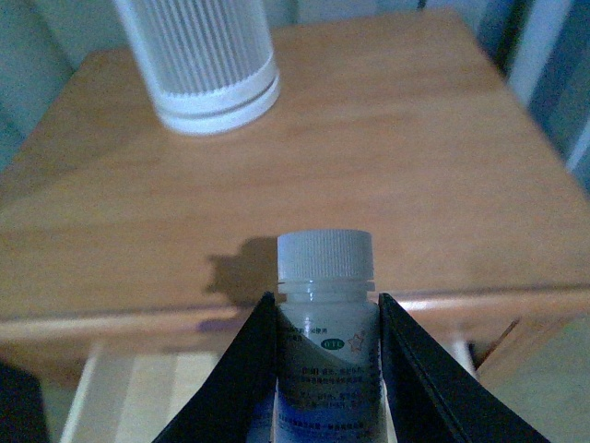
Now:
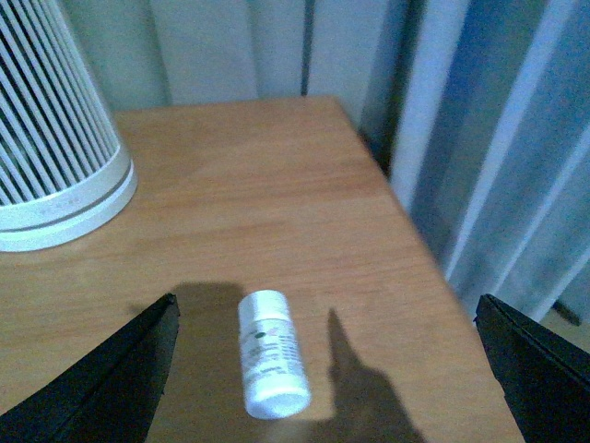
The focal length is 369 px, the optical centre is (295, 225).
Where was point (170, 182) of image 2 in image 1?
[311, 82]
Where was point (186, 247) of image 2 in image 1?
[337, 139]
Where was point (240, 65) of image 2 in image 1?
out of view
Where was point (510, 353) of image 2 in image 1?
on the gripper
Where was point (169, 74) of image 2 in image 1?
out of view
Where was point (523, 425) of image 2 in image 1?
on the gripper
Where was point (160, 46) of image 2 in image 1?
out of view
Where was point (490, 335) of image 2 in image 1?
on the gripper
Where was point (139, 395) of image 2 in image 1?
on the gripper
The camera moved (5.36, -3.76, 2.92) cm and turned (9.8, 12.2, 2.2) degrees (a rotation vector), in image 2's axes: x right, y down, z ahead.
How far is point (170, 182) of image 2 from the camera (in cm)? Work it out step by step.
Same point in image 1: (311, 82)
Lens distortion: small
With the camera's turn undone = (311, 82) rotated by (-9.8, -12.2, -2.2) degrees = (229, 150)
Parallax in x = 229 - 170 = 59 px
Pixels from centre = 229 - 295 = -66 px
Depth = (focal length * move right - pixels from centre * move ahead) / parallax = (369 * 5.36 - (-66) * 2.92) / 59 = (1977.84 - (-192.72)) / 59 = 2170.56 / 59 = 36.8 cm
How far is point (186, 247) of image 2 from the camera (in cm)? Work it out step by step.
Same point in image 1: (337, 139)
Lens distortion: small
With the camera's turn undone = (337, 139) rotated by (-9.8, -12.2, -2.2) degrees = (256, 204)
Parallax in x = 256 - 186 = 70 px
Pixels from centre = 256 - 295 = -39 px
Depth = (focal length * move right - pixels from centre * move ahead) / parallax = (369 * 5.36 - (-39) * 2.92) / 70 = (1977.84 - (-113.88)) / 70 = 2091.72 / 70 = 29.9 cm
